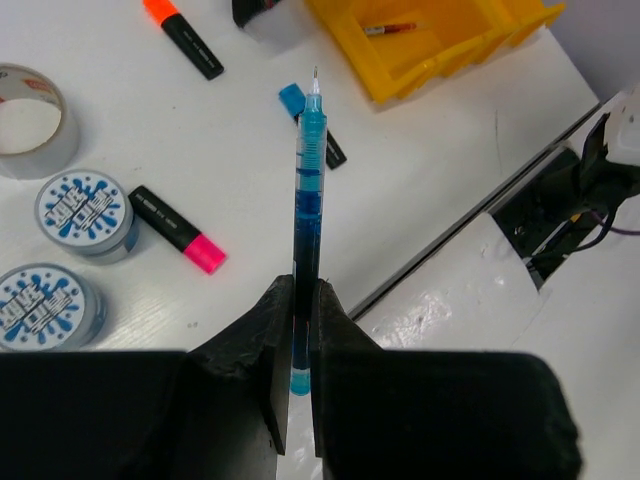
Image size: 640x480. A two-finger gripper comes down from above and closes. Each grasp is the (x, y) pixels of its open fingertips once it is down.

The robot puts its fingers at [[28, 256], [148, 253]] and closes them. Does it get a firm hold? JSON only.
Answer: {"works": false, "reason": "slips"}

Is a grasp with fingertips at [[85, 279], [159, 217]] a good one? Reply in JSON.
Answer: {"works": false, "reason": "slips"}

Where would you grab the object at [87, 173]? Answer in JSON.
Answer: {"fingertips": [[41, 249], [138, 192]]}

